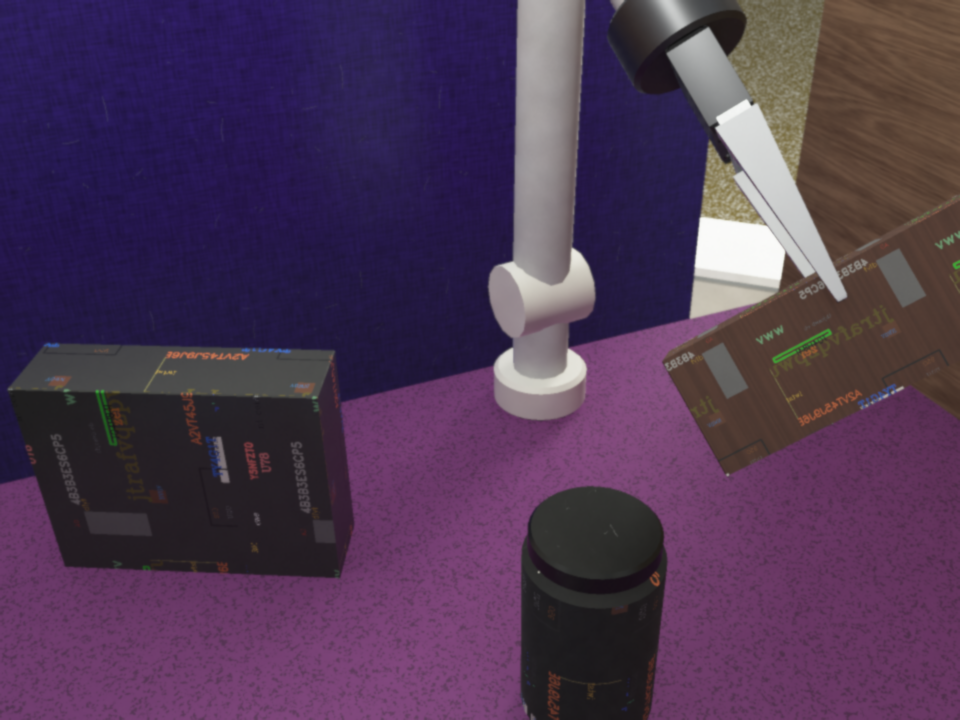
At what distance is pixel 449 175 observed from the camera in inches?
41.81

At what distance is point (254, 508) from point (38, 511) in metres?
0.22

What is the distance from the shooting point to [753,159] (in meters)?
0.52

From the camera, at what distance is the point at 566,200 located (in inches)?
31.17

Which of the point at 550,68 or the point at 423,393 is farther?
the point at 423,393

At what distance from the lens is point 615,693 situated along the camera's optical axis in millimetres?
573

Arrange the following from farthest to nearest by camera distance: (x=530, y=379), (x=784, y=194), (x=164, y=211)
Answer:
(x=164, y=211) > (x=530, y=379) > (x=784, y=194)

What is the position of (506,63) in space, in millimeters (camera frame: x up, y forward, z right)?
(300, 1024, 27)

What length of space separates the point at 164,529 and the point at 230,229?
1.241 feet

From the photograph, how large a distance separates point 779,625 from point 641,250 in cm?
61.3

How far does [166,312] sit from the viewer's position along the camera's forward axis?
101.6 centimetres

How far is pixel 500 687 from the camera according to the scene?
644mm

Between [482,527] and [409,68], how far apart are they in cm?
47.1

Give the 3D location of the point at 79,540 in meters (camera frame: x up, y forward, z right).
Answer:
(-0.130, 0.726, -0.288)

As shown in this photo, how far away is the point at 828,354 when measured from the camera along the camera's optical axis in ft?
1.71

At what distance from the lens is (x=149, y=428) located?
666 mm

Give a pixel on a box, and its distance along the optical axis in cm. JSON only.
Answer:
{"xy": [190, 457], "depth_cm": 67.7}
